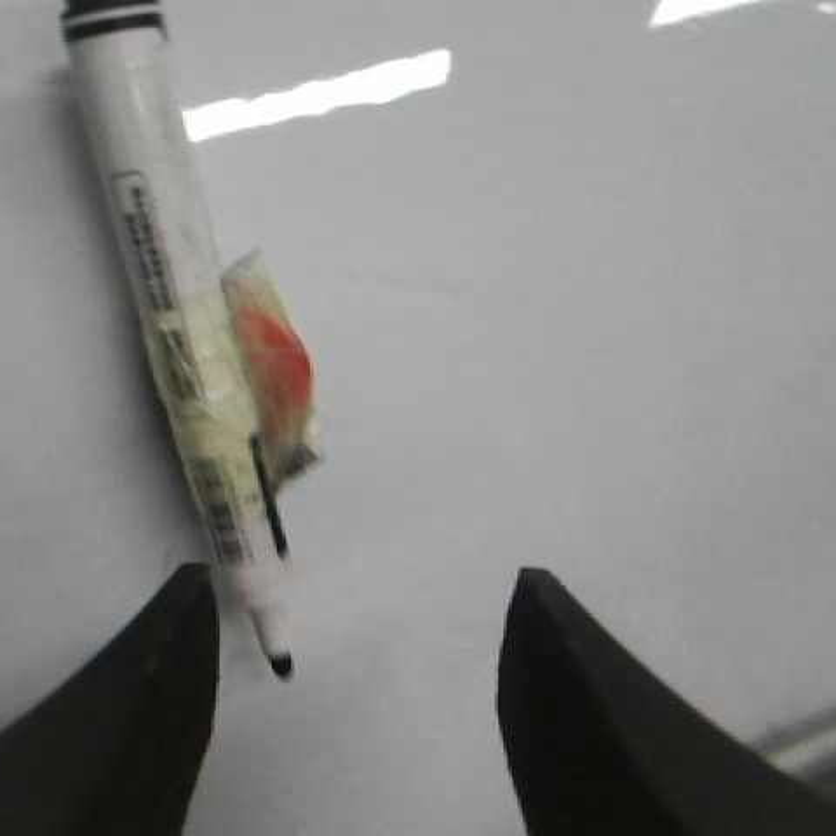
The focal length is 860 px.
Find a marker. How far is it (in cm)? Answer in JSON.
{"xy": [115, 39], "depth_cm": 13.2}
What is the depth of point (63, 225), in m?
0.16
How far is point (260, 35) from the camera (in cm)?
15.6
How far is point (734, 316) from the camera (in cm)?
20.6
